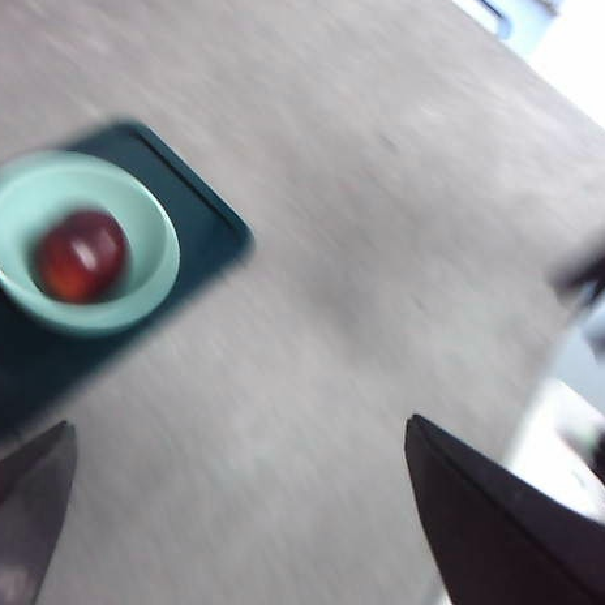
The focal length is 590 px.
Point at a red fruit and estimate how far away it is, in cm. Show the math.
Location: (81, 256)
Endpoints: (46, 291), (116, 221)
Size in the image = sqrt((116 - 46)**2 + (291 - 221)**2) = 99 px
Actual size ~ 6.5 cm
Distance from the camera = focal length * actual size / size in the image = 590 * 6.5 / 99 = 38.7 cm
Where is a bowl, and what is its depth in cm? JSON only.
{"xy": [26, 197], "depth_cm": 40.6}
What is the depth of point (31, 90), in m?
0.504
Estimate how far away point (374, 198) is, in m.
0.585
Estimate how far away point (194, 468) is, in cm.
38.6
